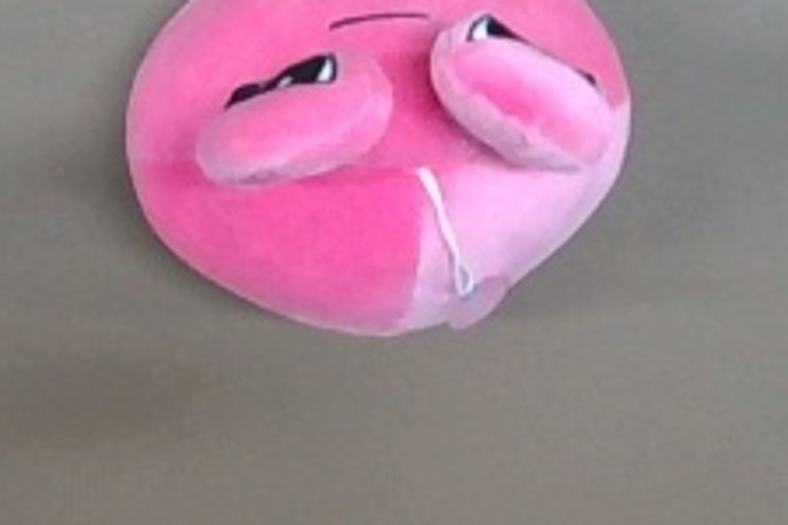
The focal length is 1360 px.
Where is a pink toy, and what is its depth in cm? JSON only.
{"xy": [383, 117], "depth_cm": 40.4}
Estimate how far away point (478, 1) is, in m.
0.470
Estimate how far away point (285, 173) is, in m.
0.415
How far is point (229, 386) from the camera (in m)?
0.622
